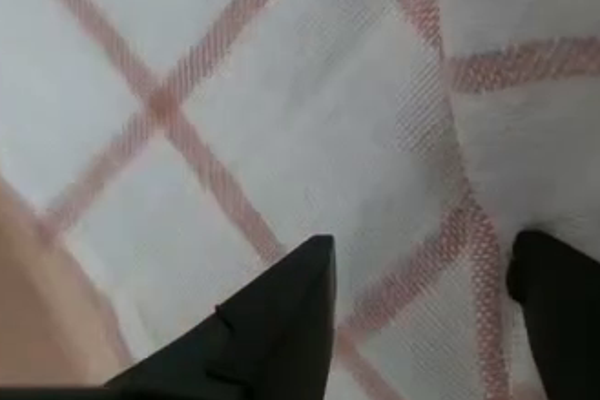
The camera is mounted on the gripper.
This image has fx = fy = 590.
(1) Lining up with the cloth at (411,42) — what's the left/right and up/down move for the gripper?
Solution: 0.5 cm left / 3.9 cm up
(2) what depth is the cloth at (411,42) at
Solution: 10.8 cm
